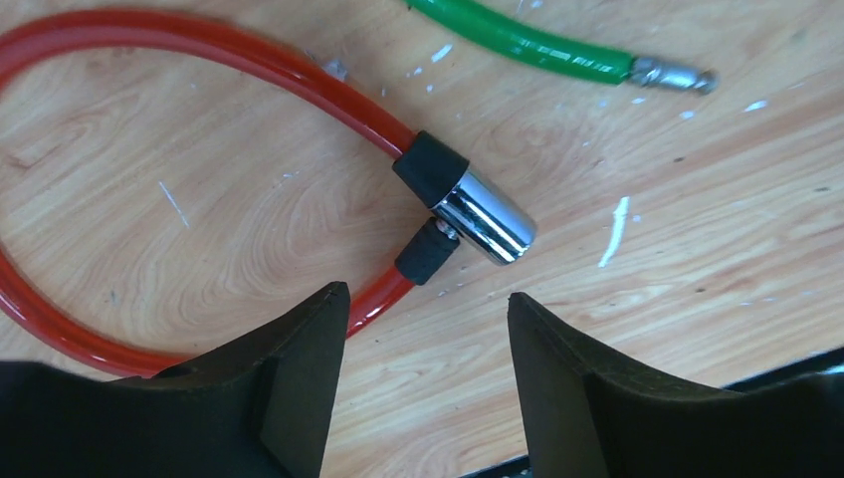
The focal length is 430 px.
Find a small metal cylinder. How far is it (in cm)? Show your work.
Position in the image: (476, 208)
Edge pixels: (469, 241), (506, 196)
Apparent span = √((506 - 469)² + (241 - 196)²) = 58 px
Physical span ≈ 2.2 cm
Distance from the camera = focal length × physical span / apparent span = 430 × 2.2 / 58 = 16.3 cm
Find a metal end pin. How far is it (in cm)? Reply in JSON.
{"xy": [655, 72], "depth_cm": 15.4}
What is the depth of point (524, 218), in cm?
17.0
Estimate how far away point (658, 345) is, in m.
0.213
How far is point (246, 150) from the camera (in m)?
0.178
